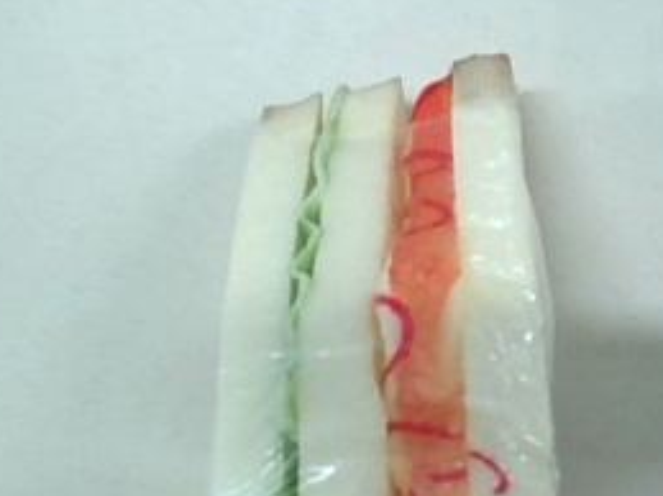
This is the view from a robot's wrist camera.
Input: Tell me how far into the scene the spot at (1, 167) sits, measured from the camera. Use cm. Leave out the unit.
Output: 22.5
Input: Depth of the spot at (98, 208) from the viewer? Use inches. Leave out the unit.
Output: 8.7
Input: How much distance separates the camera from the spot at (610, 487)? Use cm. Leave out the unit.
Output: 20.6
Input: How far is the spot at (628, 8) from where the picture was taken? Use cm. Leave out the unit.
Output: 19.8
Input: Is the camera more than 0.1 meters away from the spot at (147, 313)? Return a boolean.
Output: true
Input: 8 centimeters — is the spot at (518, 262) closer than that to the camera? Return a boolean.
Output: false
